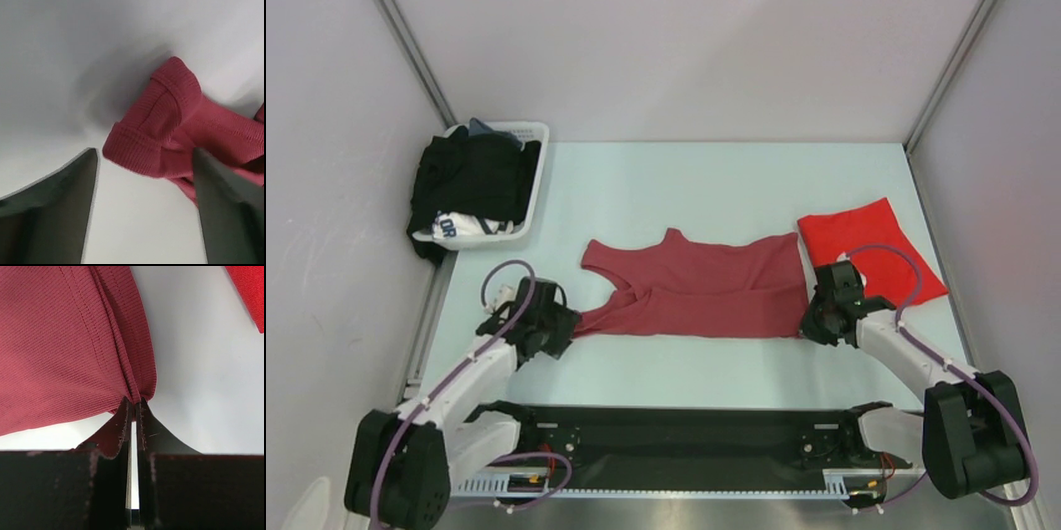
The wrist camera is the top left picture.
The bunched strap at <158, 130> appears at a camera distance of 5.4in.
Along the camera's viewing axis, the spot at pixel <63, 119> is 5.7in out.
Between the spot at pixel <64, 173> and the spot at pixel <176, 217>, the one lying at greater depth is the spot at pixel <176, 217>.
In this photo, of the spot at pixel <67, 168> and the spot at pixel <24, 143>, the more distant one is the spot at pixel <24, 143>.
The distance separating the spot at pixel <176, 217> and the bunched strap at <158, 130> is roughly 5.3in.
